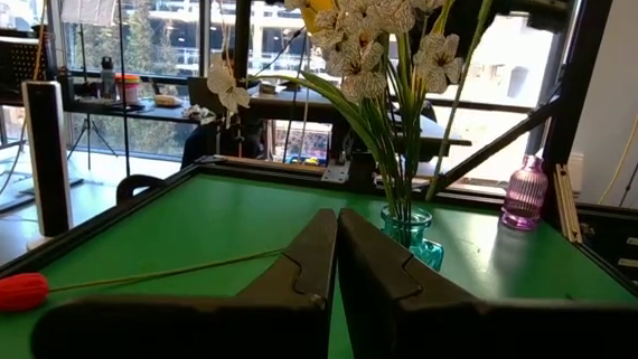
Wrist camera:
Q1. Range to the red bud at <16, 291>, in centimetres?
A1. 34.3 cm

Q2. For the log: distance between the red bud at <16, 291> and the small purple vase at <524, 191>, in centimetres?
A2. 73.4 cm

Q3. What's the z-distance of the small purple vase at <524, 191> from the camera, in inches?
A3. 25.2 in

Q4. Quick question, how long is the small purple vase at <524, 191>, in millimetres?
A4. 137 mm

